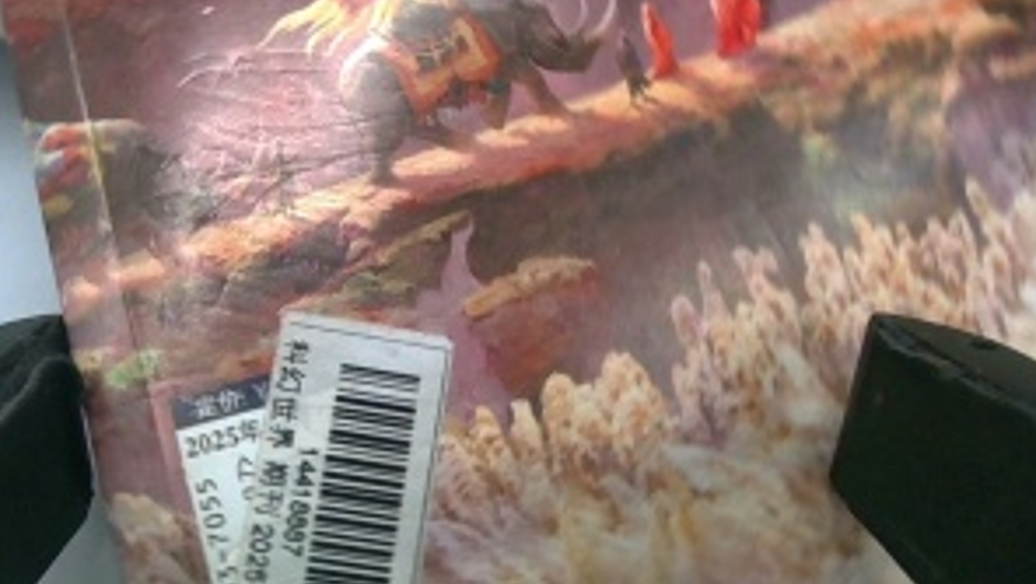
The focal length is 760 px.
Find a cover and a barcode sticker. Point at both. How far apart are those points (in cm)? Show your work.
Cover: at (607, 152), depth ≈ 9.3 cm
Barcode sticker: at (337, 498), depth ≈ 8.2 cm
Difference across the image ≈ 5.1 cm
Depth difference = 9.3 - 8.2 = 1.1 cm
Straight-line distance = sqrt(difference across the image^2 + depth difference^2) = sqrt(5.1^2 + 1.1^2) = 5.2 cm
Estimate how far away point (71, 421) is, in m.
0.079
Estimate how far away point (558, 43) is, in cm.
9.2
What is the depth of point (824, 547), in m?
0.090
